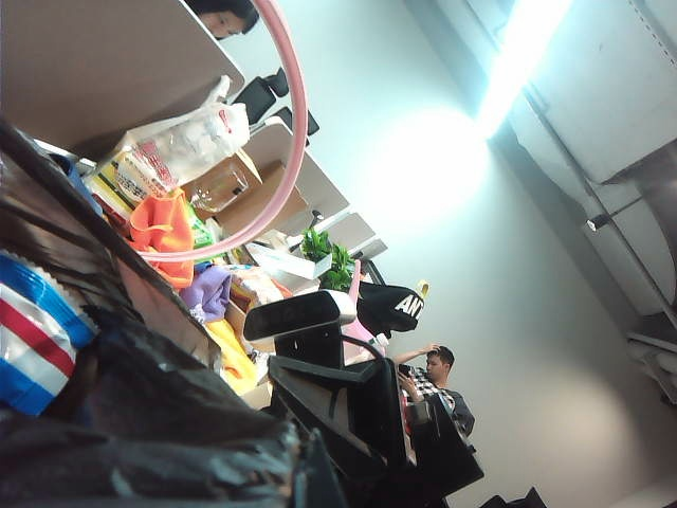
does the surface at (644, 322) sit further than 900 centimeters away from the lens no
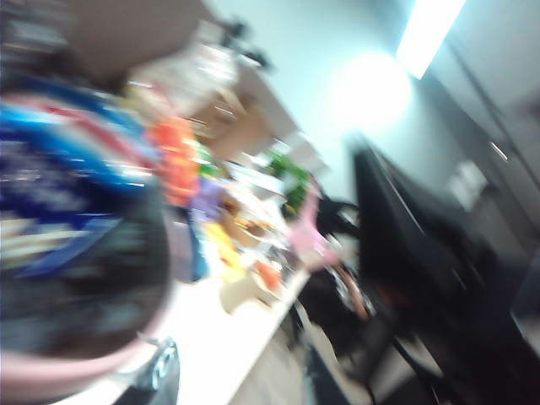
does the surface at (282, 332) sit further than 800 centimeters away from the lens no
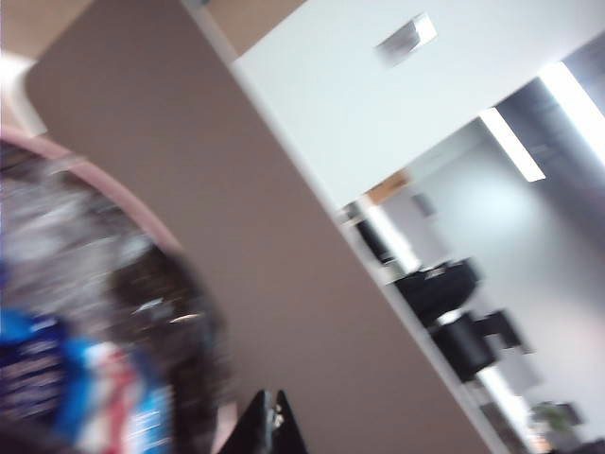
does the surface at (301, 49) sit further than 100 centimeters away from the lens yes
